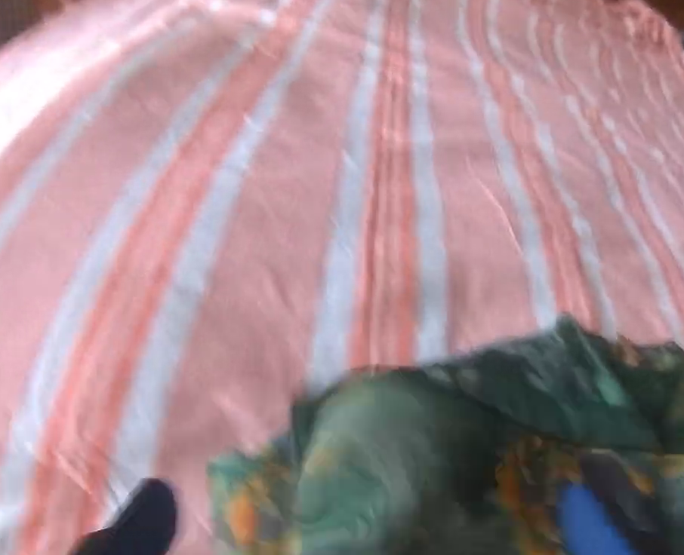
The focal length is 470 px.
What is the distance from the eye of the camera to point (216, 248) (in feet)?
1.243

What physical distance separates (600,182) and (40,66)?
0.897 m

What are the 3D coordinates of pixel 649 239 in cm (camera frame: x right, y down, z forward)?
(42.2, -6.9, 55.1)

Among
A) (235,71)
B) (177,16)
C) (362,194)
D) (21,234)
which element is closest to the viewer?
(21,234)

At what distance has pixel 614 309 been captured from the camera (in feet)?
1.426

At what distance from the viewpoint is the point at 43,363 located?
0.285 metres

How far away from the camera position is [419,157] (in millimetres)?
535

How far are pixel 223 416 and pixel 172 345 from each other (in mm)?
65

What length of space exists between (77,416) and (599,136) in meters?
0.871

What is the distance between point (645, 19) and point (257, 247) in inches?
63.60

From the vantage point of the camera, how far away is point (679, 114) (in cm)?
103.6

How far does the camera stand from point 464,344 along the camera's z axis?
36.3 cm

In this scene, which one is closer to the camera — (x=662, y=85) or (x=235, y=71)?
(x=235, y=71)

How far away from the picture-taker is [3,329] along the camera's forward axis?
0.293m

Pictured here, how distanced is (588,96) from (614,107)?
0.234ft

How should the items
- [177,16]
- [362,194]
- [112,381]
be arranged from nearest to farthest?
1. [112,381]
2. [362,194]
3. [177,16]

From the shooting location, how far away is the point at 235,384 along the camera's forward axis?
0.993ft

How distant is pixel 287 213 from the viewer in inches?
16.62

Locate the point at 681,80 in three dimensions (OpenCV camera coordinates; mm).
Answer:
(1095, -719, 1163)

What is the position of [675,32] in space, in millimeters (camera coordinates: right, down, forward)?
(1133, -940, 1180)

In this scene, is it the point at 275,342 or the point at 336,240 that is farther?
the point at 336,240

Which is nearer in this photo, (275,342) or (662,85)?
(275,342)

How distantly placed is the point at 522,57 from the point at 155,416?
1028 millimetres
